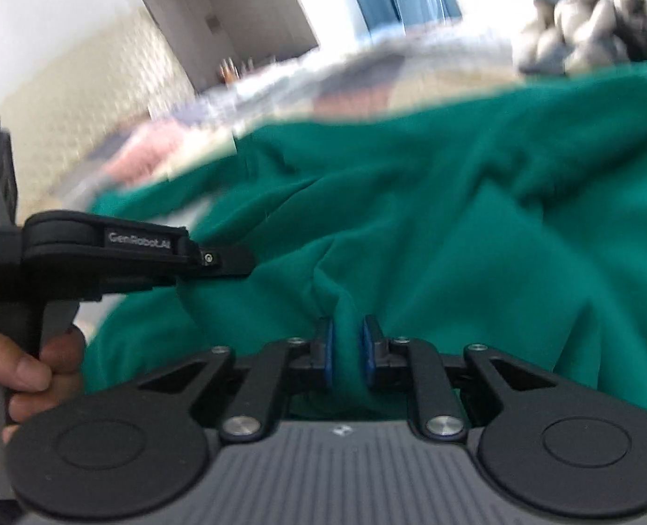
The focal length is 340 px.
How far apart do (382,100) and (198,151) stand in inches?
19.32

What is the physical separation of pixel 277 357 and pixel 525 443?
6.2 centimetres

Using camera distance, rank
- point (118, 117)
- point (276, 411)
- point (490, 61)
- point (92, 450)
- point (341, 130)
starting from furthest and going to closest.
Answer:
1. point (118, 117)
2. point (490, 61)
3. point (341, 130)
4. point (276, 411)
5. point (92, 450)

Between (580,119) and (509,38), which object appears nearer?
(580,119)

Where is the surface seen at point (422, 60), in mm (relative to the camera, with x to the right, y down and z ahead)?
(200, -415, 605)

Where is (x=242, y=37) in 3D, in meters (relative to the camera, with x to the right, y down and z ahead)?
(-0.436, -1.143, 1.467)

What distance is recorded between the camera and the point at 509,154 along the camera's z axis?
9.71 inches

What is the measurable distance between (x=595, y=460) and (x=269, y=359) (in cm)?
7.7

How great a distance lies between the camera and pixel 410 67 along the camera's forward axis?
60.8cm

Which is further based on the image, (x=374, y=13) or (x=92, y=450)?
(x=374, y=13)

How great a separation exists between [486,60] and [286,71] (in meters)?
0.639

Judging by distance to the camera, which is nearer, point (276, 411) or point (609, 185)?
point (276, 411)

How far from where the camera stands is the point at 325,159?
38.1cm

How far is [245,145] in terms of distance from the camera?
20.08 inches

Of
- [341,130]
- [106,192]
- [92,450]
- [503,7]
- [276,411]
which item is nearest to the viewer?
[92,450]

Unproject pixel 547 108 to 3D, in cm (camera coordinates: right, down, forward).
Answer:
(19.8, -13.6, 23.7)

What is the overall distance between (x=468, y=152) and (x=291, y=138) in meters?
0.254

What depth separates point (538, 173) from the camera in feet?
0.743

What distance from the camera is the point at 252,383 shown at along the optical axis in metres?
0.074

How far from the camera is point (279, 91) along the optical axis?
2.732 ft

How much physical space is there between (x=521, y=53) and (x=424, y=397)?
2.019 ft

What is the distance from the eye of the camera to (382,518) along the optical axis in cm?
3.8

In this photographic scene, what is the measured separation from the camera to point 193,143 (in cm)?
84.8
